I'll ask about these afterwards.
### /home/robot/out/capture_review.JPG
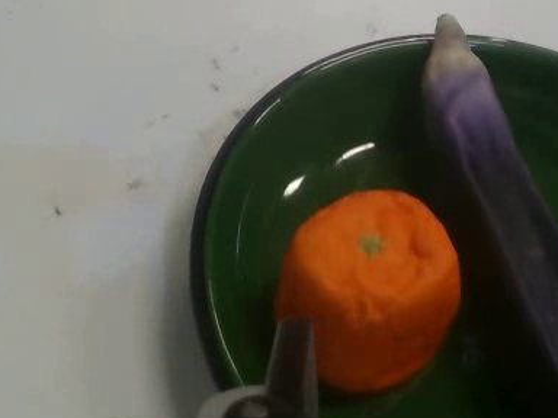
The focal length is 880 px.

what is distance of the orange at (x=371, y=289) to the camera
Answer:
~277 mm
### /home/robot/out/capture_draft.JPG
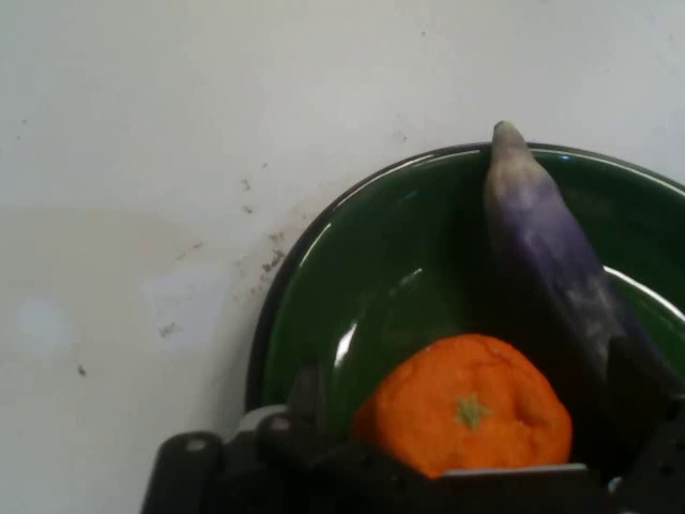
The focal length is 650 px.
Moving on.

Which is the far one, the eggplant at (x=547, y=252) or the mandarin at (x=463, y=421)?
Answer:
the eggplant
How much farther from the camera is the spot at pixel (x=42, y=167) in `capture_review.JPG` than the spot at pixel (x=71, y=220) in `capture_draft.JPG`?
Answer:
106 mm
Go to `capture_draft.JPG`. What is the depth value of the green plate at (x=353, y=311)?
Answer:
~235 mm
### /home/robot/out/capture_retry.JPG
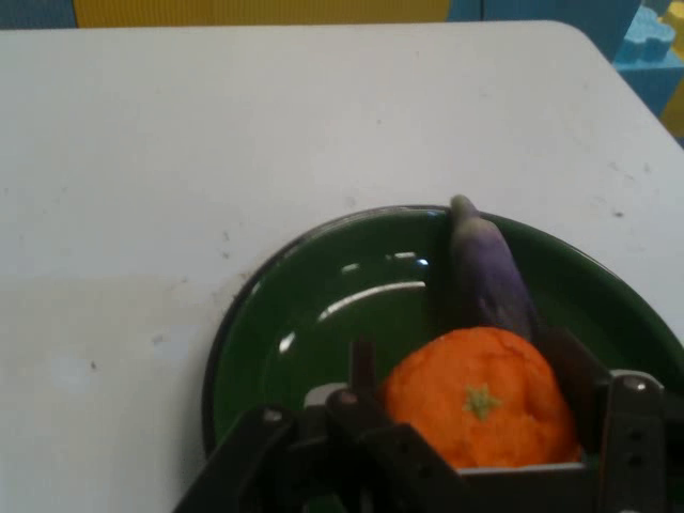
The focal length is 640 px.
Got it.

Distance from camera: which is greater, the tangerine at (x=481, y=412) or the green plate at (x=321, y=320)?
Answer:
the green plate
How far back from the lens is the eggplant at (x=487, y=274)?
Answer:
~304 mm
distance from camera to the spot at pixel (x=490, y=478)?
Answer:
~110 mm
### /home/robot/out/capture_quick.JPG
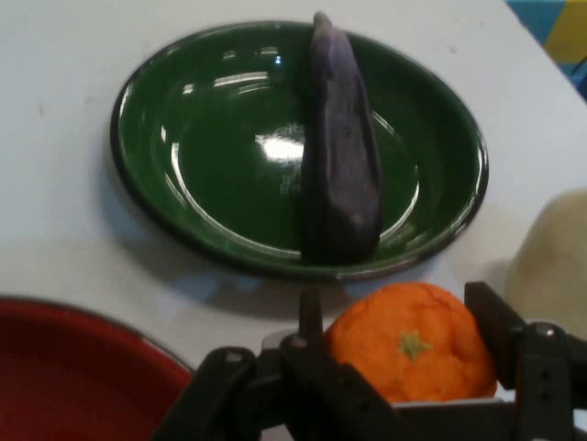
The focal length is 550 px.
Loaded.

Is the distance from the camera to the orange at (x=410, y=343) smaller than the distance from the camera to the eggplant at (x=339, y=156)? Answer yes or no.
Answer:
yes
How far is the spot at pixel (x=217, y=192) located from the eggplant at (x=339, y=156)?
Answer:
~76 mm
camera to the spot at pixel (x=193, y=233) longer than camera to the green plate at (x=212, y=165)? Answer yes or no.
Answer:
no
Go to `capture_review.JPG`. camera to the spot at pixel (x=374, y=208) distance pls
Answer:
~295 mm
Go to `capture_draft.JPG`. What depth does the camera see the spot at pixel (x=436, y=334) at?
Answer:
~240 mm
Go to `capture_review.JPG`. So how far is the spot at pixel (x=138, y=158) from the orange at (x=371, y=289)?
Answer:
~127 mm
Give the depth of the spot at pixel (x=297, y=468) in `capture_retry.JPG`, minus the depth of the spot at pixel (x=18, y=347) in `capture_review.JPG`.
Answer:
-181 mm
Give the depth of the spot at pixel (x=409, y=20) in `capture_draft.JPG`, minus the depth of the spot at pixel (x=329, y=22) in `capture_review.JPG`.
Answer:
-57 mm
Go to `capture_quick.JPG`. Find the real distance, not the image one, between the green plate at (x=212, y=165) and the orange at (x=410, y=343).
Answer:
~217 mm
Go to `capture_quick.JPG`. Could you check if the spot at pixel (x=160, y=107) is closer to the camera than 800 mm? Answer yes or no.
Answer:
yes
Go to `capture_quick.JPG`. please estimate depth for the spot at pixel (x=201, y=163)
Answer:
~342 mm
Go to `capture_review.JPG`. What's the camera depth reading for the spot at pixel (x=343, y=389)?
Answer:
~302 mm
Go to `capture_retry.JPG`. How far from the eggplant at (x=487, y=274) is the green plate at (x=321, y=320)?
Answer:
~85 mm
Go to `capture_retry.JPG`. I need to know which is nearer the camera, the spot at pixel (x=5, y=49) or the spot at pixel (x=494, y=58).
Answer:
the spot at pixel (x=5, y=49)
